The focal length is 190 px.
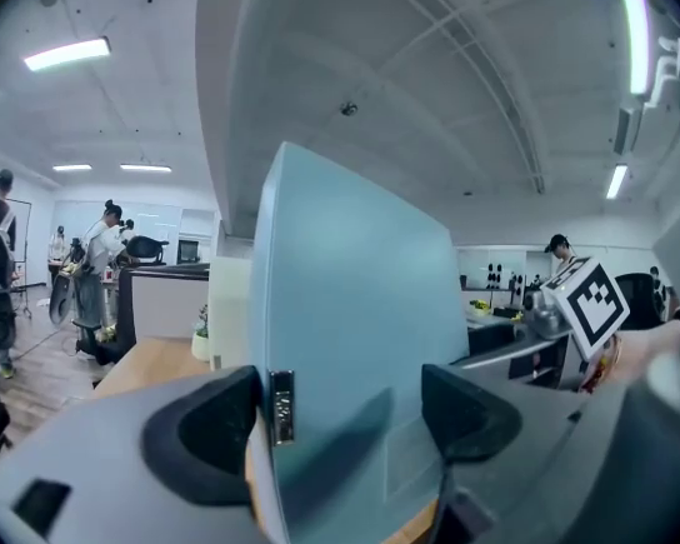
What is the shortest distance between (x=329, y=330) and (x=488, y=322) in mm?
1894

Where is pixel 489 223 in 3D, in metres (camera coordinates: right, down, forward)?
(3.579, -1.189, 3.778)

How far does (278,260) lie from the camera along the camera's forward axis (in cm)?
8.3

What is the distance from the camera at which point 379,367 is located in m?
0.10

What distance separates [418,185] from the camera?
13.328 ft

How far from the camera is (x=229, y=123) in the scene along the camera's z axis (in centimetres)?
122.3

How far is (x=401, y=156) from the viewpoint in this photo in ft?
10.69

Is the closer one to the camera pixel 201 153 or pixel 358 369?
pixel 358 369

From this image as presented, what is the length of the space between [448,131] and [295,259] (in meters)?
3.69

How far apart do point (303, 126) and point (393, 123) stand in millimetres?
1500

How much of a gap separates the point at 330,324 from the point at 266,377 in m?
0.04

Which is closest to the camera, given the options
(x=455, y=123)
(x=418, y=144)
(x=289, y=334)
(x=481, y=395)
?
(x=481, y=395)

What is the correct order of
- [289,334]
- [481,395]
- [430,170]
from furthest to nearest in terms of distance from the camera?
[430,170], [289,334], [481,395]

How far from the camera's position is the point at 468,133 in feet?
7.53

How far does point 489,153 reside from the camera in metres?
2.53

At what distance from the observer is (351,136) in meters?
2.95

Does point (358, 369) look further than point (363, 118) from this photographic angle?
No

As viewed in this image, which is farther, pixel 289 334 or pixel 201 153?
pixel 201 153

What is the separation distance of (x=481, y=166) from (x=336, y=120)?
9.457 ft

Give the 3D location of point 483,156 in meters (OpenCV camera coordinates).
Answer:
(2.622, -2.130, 2.671)

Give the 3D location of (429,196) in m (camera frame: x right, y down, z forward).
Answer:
(2.303, -1.948, 4.440)

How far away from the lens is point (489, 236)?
391.6cm

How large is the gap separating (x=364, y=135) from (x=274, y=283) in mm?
3712
